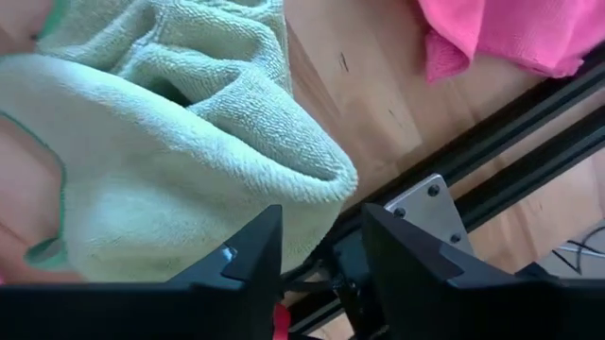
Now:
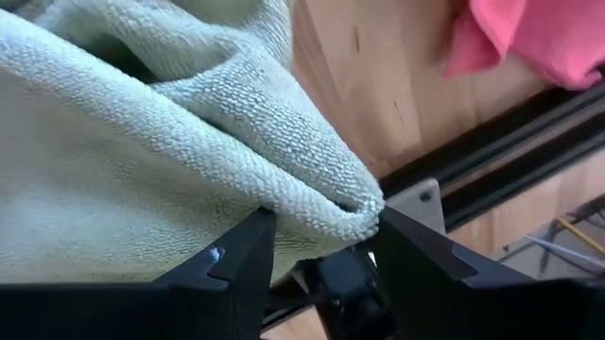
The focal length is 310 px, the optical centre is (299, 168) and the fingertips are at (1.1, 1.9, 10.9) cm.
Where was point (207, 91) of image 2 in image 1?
[219, 100]
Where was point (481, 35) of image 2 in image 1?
[449, 42]
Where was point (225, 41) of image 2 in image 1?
[233, 69]
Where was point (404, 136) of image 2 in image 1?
[406, 140]
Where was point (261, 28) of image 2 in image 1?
[262, 60]
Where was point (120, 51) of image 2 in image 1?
[167, 86]
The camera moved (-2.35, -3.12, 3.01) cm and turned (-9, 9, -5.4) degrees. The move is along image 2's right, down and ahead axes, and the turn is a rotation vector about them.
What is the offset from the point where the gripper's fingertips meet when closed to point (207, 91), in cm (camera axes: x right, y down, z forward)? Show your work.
Match in image 1: (219, 100)
Lens distortion: small
Corrected for the turn = (219, 100) rotated by (9, -9, 5.4) degrees = (169, 31)
Shift in y = 31 - 91 = -60 px
Pixels from centre = 31 - 168 = -137 px
Depth = (focal length * move down - pixels from centre * move ahead) / shift = (310 * (-3.12) - (-137) * 3.01) / (-60) = (-967.2 - (-412.37)) / (-60) = -554.83 / (-60) = 9.2 cm
Right of the camera = (x - centre x) * depth / focal length = (207 - 299) * 9.2 / 310 = -2.7 cm
Down from the camera = (y - centre y) * depth / focal length = (91 - 168) * 9.2 / 310 = -2.3 cm
From the fingertips = (right, down, depth) - fingertips = (-2.7, -2.3, 9.2) - (1.1, 1.9, 10.9) = (-3.8, -4.2, -1.7) cm
Between the fingers? no
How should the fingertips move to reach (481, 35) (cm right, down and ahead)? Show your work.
Match in image 1: (449, 42)
Lens distortion: small
Corrected for the turn = (449, 42) rotated by (9, -9, 5.4) degrees = (415, 5)
Shift in x = 415 - 481 = -66 px
Pixels from centre = 415 - 299 = 116 px
Depth = (focal length * move right - pixels from centre * move ahead) / shift = (310 * (-2.35) - 116 * 3.01) / (-66) = (-728.5 - 349.16) / (-66) = -1077.66 / (-66) = 16.3 cm
Right of the camera ≈ 9.7 cm
Down from the camera ≈ -7.2 cm
From the fingertips = (right, down, depth) - fingertips = (9.7, -7.2, 16.3) - (1.1, 1.9, 10.9) = (8.6, -9.1, 5.4) cm
Between the fingers? no
